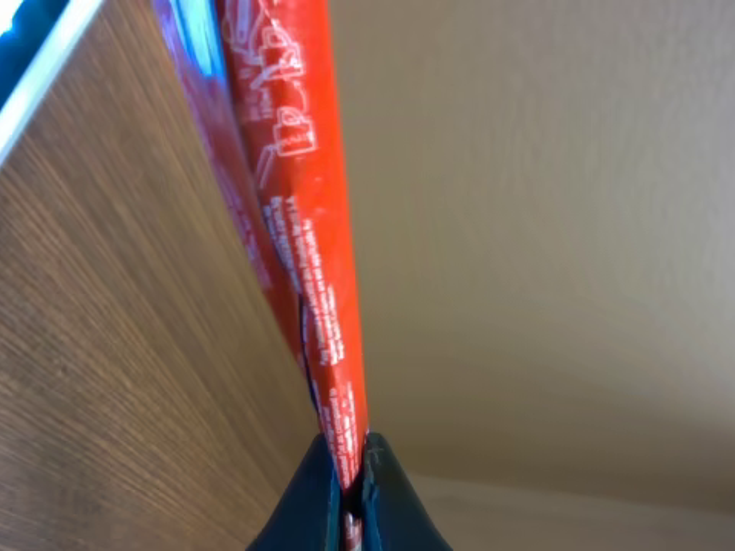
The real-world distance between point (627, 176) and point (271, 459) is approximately 0.316 m.
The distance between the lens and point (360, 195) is 0.298 m.
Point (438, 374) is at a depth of 0.457 m.
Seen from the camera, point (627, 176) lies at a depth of 0.254 m.
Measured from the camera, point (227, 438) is 0.316 m away.
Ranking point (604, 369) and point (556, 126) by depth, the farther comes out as point (604, 369).
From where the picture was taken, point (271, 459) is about 0.391 m away.
